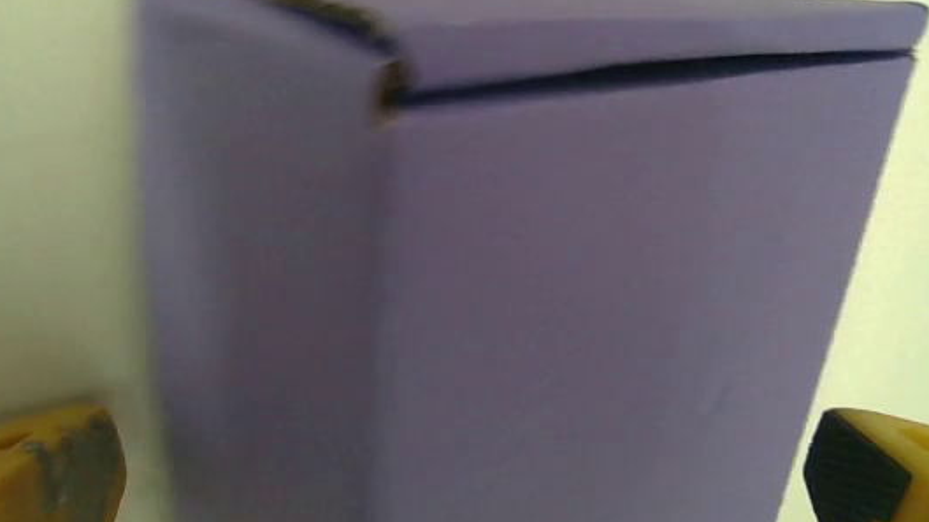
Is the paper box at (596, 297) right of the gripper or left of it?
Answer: Right
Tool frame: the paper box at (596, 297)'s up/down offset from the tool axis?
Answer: 2.2 centimetres up
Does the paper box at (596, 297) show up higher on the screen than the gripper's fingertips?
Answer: Yes
